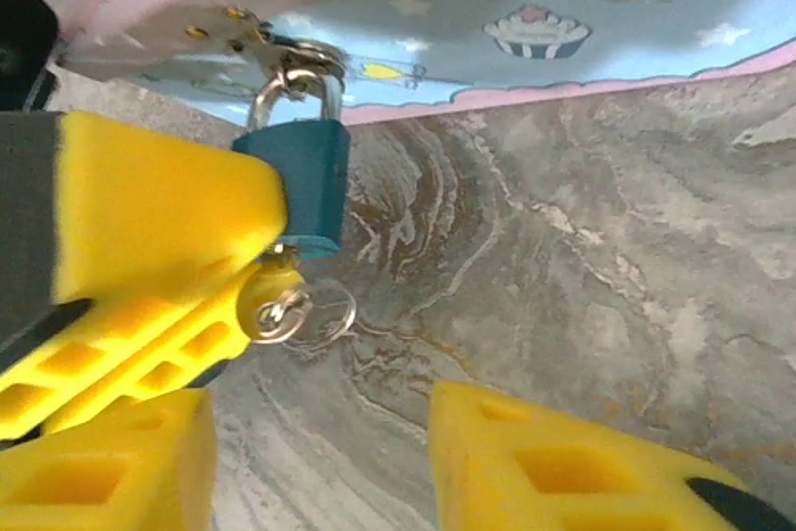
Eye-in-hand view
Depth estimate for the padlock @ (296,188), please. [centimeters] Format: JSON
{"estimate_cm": 11.0}

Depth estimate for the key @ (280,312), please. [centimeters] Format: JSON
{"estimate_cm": 12.4}

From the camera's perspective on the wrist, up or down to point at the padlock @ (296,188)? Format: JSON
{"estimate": "up"}

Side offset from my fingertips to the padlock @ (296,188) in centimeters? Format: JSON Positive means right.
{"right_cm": -0.4}

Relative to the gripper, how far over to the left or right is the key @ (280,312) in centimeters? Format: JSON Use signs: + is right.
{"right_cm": -0.8}

